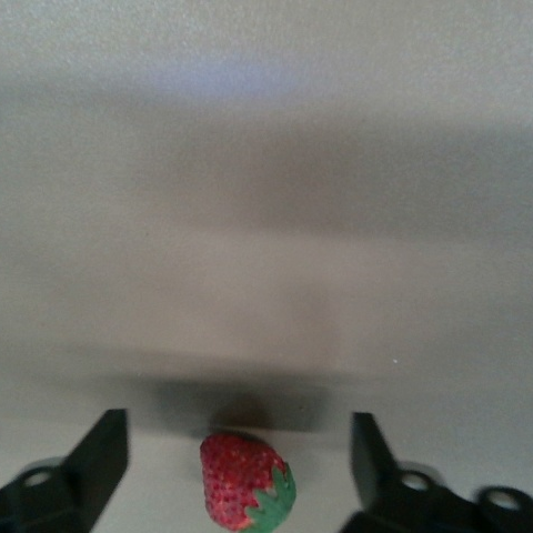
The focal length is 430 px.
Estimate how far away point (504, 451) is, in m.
0.168
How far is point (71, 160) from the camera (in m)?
0.129
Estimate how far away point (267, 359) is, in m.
0.154
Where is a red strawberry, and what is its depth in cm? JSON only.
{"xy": [250, 488], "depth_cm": 15.0}
